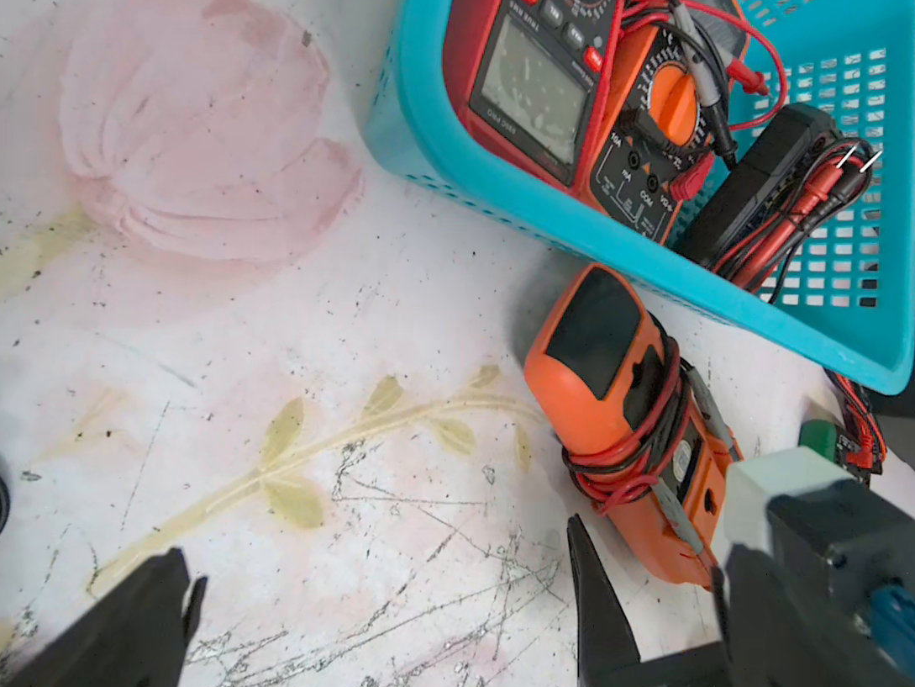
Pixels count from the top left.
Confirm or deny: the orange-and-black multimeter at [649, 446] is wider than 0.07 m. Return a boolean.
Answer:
true
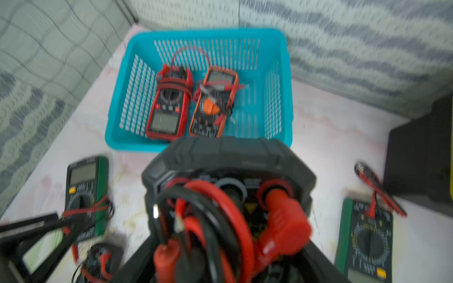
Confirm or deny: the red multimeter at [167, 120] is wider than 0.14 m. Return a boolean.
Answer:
false
